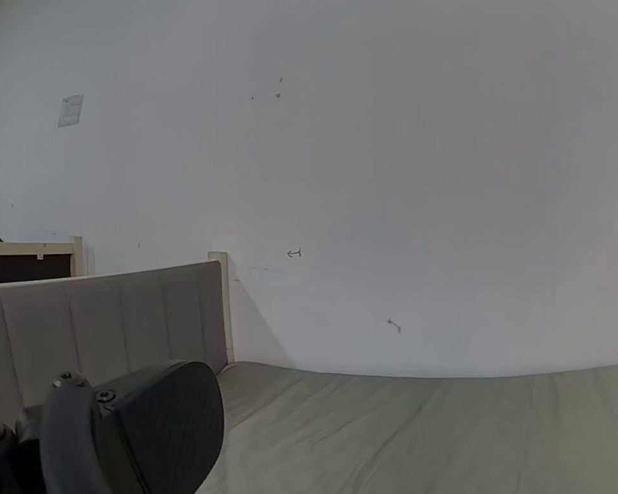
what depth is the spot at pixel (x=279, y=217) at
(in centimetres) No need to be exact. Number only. 124
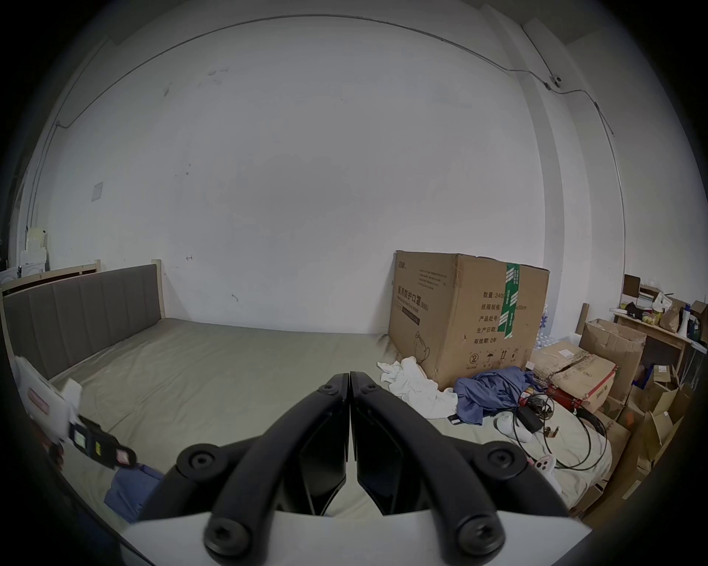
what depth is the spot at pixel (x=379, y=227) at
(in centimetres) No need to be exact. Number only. 114
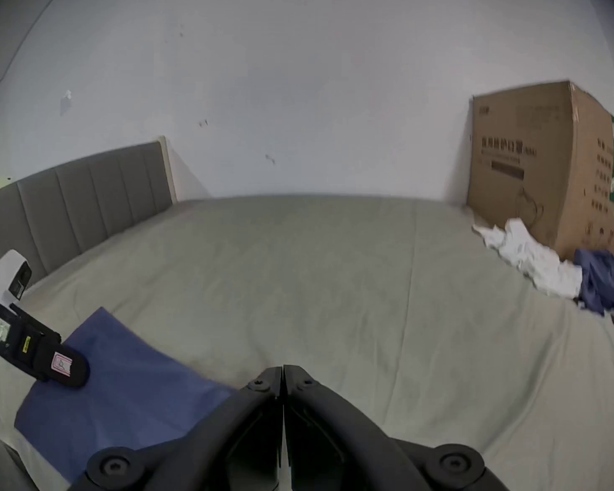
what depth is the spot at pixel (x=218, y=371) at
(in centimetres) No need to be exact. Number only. 24
